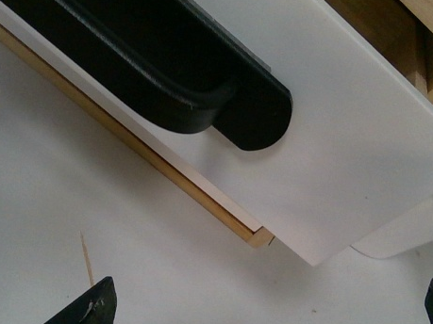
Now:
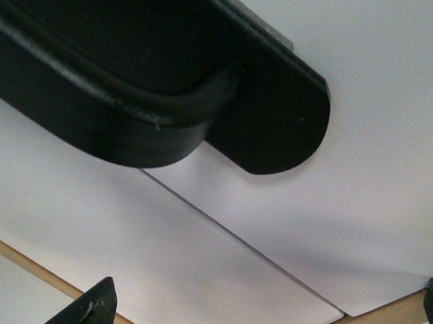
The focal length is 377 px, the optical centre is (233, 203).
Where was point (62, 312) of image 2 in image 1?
on the gripper
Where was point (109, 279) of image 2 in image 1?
on the gripper
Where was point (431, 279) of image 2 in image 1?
on the gripper
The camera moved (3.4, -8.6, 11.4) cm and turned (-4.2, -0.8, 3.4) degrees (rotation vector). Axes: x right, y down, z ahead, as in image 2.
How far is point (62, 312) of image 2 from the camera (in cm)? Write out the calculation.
In image 1: it moves with the camera, so can't triangulate
Depth by eye ≈ 8.6 cm
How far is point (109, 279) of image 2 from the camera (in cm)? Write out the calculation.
In image 1: it moves with the camera, so can't triangulate
Depth by eye ≈ 9.9 cm
